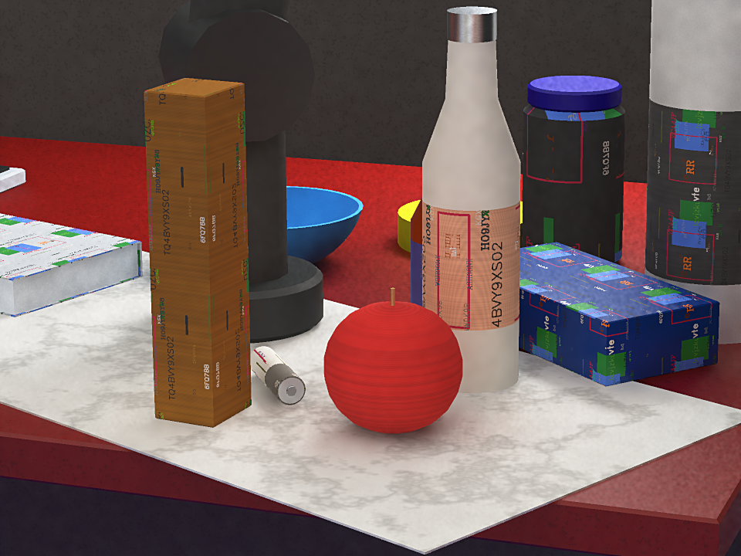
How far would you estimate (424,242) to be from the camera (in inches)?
55.29

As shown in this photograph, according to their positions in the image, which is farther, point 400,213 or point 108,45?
point 108,45

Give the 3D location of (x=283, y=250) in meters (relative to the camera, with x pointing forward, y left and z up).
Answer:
(1.537, 0.058, 0.018)

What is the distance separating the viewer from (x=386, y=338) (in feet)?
4.271

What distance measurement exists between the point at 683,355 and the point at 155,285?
0.341 metres

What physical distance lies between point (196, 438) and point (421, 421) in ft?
0.431

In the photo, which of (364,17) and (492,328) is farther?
(364,17)

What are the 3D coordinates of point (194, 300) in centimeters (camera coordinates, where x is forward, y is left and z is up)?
(133.3, 10.2, -1.3)

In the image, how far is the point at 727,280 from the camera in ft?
4.905

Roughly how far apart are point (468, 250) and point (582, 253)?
200 millimetres

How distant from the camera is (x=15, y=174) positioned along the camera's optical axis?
6.403 feet

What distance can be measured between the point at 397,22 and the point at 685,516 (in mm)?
868

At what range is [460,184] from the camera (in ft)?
4.509

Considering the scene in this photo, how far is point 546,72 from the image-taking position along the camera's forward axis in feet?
6.430

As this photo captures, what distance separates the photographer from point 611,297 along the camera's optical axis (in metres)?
1.460

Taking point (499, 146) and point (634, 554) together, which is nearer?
point (634, 554)

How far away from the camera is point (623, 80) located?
1.938 meters
